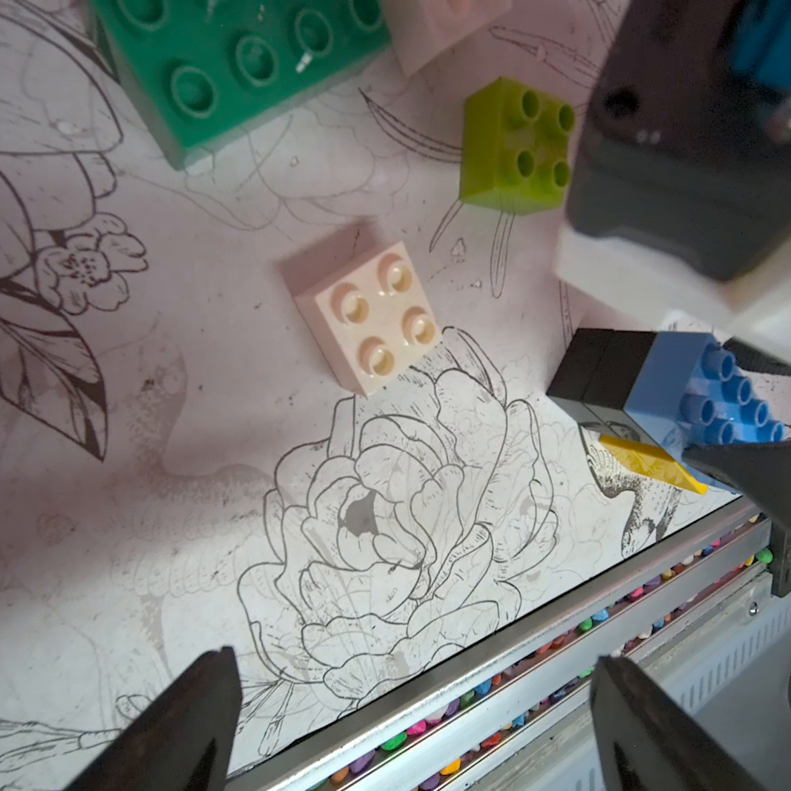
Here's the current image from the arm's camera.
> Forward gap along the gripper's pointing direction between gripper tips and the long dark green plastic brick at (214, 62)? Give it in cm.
6.4 centimetres.
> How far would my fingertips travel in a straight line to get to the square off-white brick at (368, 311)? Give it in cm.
8.7 centimetres.
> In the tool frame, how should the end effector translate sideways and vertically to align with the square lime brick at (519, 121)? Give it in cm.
Right 3.1 centimetres, up 9.8 centimetres.
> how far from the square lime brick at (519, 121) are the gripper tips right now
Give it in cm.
14.9 centimetres.
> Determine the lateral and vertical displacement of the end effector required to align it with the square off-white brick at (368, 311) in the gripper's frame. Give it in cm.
Left 1.5 centimetres, up 5.2 centimetres.
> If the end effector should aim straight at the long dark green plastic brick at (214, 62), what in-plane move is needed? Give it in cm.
Left 4.6 centimetres, up 10.6 centimetres.
